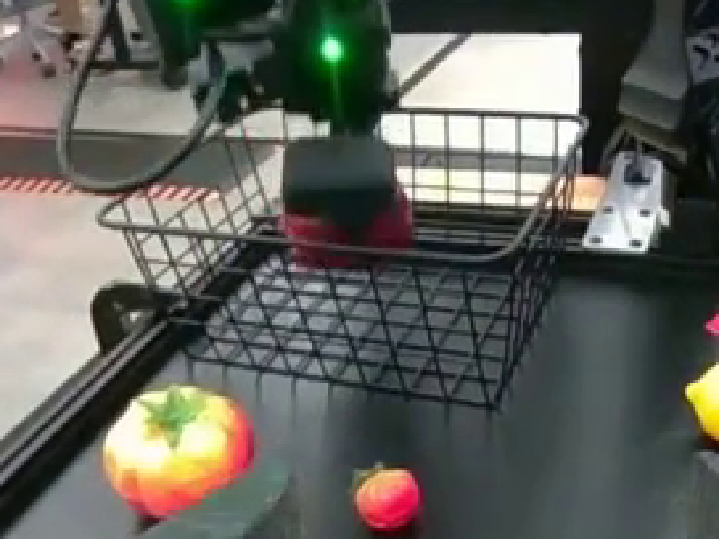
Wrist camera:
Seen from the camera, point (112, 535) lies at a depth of 481 millimetres.
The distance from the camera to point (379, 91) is 489 millimetres.
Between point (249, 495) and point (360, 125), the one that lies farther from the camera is point (360, 125).
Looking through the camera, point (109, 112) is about 4166 millimetres away.
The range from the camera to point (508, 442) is 502 millimetres.
